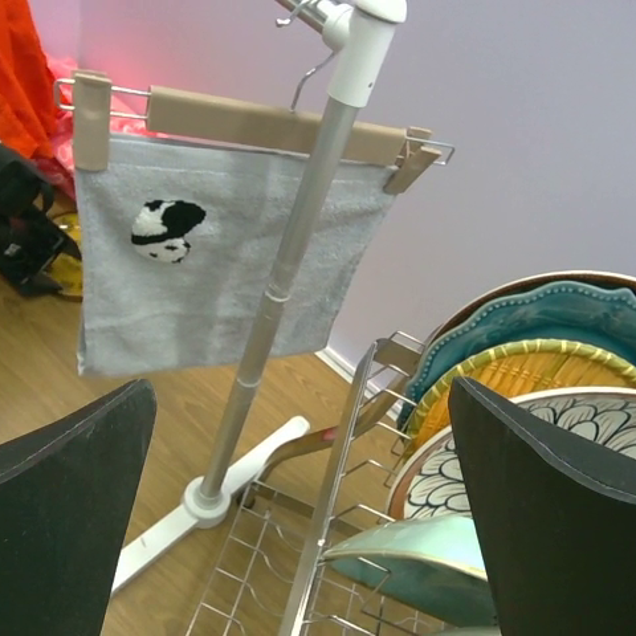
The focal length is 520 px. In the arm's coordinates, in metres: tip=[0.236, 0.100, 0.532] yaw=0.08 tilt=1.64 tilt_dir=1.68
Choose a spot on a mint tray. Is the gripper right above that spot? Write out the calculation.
Mint tray: at (403, 557)
Spot straight below the gripper: below the picture
Offset right in the picture: about 0.069 m
Offset up in the picture: about -0.015 m, ignoring height (the point only appears above the landing spot because of the viewpoint)
Picture right, in the arm's axes = (cos(yaw), sin(yaw)) = (cos(0.08), sin(0.08)) = (0.997, 0.080)
Picture up, in the arm's axes = (-sin(yaw), cos(yaw)) = (-0.080, 0.997)
Move = offset right * picture right + offset up * picture up = 0.069 * (0.997, 0.080) + (-0.015) * (-0.080, 0.997) = (0.070, -0.009) m
Goal = tip + move = (0.236, 0.100) + (0.070, -0.009) = (0.306, 0.091) m
Length of the move = sqrt(0.070^2 + (-0.009)^2) = 0.071 m
Lined up (within 0.02 m)? 0.071 >= 0.02, so no
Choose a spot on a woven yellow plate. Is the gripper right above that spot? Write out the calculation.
Woven yellow plate: at (529, 371)
Spot straight below the gripper: below the picture
Offset right in the picture: about 0.185 m
Offset up in the picture: about 0.122 m
Picture right, in the arm's axes = (cos(yaw), sin(yaw)) = (cos(0.08), sin(0.08)) = (0.997, 0.080)
Picture up, in the arm's axes = (-sin(yaw), cos(yaw)) = (-0.080, 0.997)
Move = offset right * picture right + offset up * picture up = 0.185 * (0.997, 0.080) + 0.122 * (-0.080, 0.997) = (0.175, 0.136) m
Goal = tip + move = (0.236, 0.100) + (0.175, 0.136) = (0.411, 0.236) m
Length of the move = sqrt(0.175^2 + 0.136^2) = 0.222 m
Lined up (within 0.02 m)? 0.222 >= 0.02, so no
